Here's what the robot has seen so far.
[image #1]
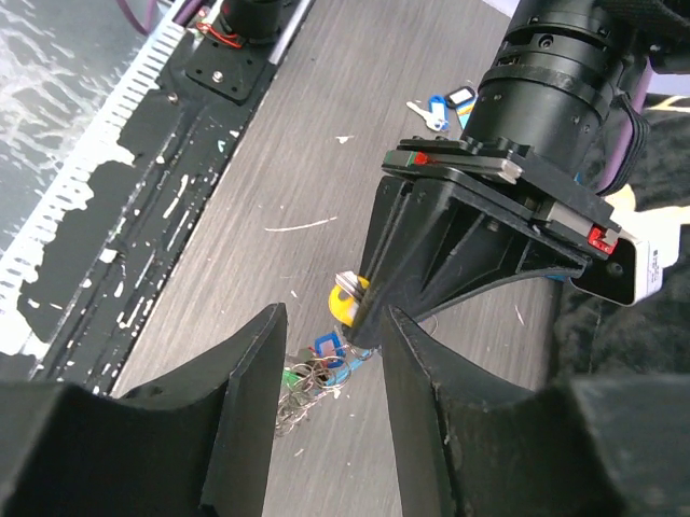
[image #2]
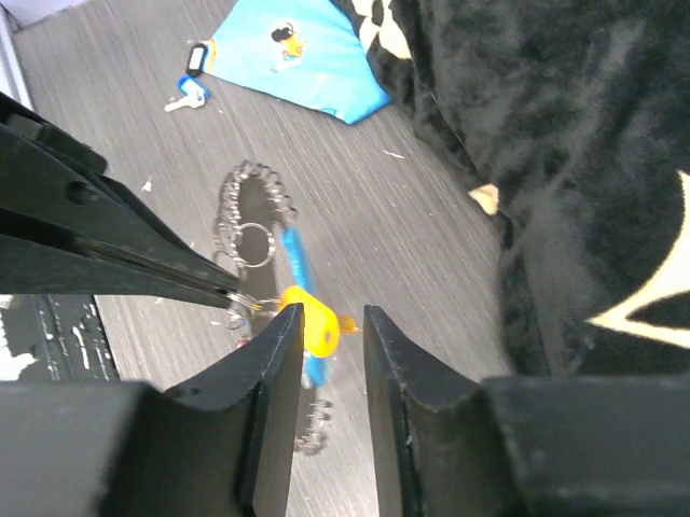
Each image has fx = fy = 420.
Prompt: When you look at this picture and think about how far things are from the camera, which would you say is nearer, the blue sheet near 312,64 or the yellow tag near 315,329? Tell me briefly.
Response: The yellow tag is closer.

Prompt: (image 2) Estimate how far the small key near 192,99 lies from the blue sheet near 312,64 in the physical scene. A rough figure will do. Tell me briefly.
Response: approx 6 in

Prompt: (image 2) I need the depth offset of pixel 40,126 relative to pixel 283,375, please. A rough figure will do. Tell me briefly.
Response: Pixel 40,126 is 2 in farther back.

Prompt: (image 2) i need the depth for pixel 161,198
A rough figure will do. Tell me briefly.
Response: I'd estimate 20 in.

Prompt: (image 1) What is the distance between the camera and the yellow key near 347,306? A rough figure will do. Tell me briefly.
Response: Roughly 7 in from the viewpoint.

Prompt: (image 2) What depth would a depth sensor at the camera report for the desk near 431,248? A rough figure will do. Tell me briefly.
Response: Somewhere near 18 in.

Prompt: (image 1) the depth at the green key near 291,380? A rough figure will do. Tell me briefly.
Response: Its depth is about 16 in.

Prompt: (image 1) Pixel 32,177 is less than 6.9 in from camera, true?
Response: no

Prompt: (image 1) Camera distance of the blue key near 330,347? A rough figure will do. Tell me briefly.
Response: That's 17 in.

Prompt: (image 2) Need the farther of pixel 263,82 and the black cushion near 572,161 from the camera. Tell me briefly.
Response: My answer is pixel 263,82.

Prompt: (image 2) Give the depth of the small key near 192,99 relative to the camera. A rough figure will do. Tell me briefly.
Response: Close to 21 in.

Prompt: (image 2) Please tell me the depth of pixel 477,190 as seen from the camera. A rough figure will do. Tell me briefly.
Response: Pixel 477,190 sits about 16 in away.

